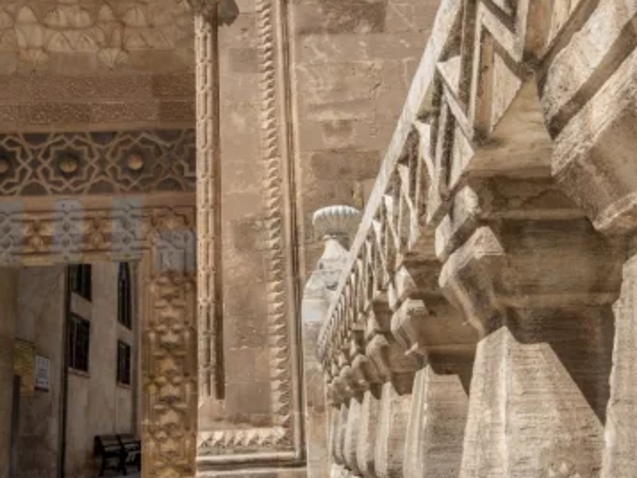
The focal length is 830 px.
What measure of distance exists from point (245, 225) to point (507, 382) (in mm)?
4361

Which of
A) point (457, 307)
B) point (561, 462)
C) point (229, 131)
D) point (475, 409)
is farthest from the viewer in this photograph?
point (229, 131)

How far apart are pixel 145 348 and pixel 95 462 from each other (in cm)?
628

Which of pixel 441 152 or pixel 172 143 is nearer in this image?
pixel 441 152

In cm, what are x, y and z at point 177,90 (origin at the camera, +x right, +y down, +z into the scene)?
(-128, -135, 744)

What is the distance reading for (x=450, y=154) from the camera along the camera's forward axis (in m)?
1.22

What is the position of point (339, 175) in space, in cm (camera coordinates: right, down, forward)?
(13, -41, 537)

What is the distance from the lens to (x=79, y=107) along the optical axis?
24.1ft

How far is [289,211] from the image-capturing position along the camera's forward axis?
5331mm

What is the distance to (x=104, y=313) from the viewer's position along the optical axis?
13.5 meters

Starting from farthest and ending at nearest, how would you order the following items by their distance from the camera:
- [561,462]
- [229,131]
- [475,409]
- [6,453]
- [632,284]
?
1. [6,453]
2. [229,131]
3. [475,409]
4. [561,462]
5. [632,284]

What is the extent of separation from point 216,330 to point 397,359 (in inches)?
134

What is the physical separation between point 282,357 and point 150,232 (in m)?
2.53

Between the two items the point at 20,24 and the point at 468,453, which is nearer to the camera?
the point at 468,453

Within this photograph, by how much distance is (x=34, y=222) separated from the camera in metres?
7.18

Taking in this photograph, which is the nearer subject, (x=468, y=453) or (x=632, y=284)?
(x=632, y=284)

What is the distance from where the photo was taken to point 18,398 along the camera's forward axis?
9.27 metres

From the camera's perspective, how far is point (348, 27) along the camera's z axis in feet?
18.6

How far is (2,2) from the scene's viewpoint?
7200 millimetres

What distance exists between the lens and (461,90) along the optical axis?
3.60ft

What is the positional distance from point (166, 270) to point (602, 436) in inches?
248

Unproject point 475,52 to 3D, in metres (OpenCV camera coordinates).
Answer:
(0.20, -0.24, 1.05)

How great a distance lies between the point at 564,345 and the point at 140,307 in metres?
6.42
